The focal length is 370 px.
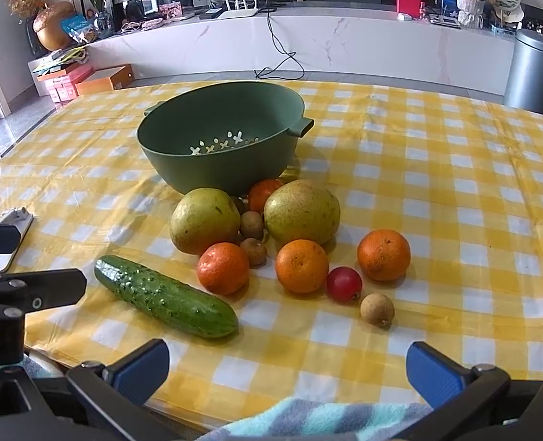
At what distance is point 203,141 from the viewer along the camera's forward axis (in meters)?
0.51

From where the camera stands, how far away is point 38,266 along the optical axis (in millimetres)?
377

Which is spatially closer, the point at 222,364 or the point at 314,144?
the point at 222,364

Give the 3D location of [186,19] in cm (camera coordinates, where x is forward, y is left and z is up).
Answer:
(181.2, 48.0, 113.1)

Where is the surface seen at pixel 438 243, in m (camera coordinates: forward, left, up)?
(0.340, -0.165, -0.020)

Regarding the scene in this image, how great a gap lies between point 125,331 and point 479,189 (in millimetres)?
416

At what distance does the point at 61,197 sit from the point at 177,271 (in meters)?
0.26

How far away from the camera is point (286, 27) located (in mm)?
1639

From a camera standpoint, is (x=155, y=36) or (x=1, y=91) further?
(x=1, y=91)

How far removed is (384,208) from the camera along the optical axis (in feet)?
1.26

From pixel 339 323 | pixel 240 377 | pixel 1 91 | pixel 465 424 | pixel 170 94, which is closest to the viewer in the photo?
pixel 465 424

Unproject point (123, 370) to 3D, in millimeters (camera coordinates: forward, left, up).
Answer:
(92, 43, -41)

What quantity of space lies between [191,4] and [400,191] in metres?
2.07

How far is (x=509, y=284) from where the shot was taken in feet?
0.96

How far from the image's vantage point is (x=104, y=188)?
18.61 inches

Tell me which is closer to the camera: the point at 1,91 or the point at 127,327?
the point at 127,327

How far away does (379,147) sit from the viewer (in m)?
0.47

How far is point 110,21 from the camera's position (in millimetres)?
1937

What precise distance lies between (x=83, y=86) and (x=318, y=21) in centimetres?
139.6

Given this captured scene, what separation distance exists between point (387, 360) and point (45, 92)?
2.84m

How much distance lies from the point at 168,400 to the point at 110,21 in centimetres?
240.1

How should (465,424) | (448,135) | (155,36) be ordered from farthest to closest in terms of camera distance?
(155,36), (448,135), (465,424)

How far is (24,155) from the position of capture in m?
0.61
